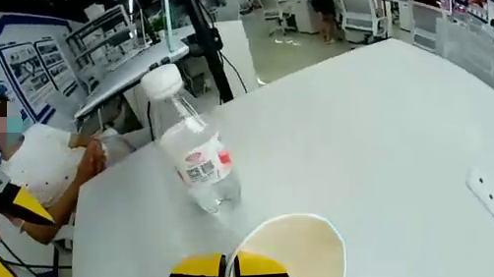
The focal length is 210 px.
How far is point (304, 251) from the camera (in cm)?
10.7
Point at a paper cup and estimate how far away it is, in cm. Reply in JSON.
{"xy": [302, 242], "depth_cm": 10.8}
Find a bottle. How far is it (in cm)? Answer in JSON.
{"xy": [199, 155], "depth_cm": 17.5}
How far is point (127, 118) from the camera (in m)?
1.92
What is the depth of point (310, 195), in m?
0.23
